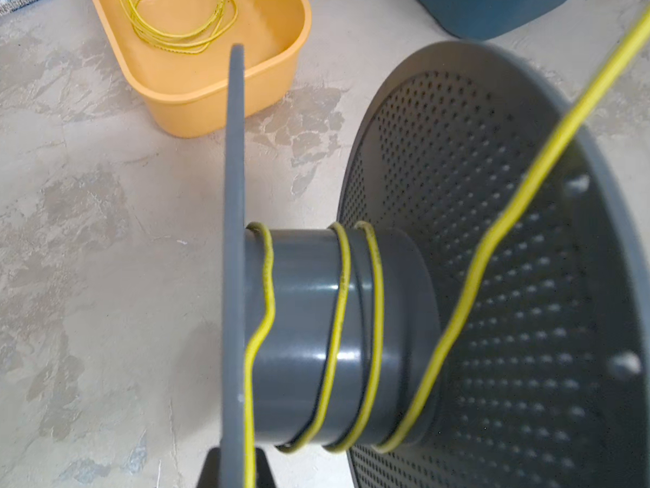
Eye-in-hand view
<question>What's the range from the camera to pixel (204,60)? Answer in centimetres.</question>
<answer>36.2 cm</answer>
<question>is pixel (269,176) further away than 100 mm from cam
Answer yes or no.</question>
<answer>yes</answer>
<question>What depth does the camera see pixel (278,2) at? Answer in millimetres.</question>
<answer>350 mm</answer>
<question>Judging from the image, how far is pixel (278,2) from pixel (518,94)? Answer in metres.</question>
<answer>0.323 m</answer>
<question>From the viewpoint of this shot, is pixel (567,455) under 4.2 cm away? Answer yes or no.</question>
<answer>no</answer>
